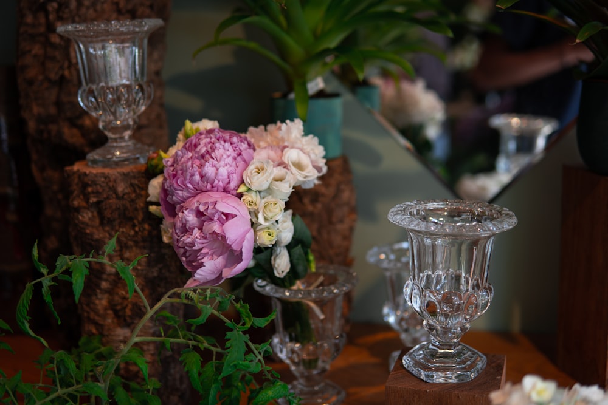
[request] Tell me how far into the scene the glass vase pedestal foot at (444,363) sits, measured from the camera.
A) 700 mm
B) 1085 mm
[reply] B) 1085 mm
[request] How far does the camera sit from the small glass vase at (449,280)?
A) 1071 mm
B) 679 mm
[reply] A) 1071 mm
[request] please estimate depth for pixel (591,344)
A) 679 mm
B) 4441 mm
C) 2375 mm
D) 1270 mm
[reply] D) 1270 mm
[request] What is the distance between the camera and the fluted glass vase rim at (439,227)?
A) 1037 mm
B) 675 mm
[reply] A) 1037 mm
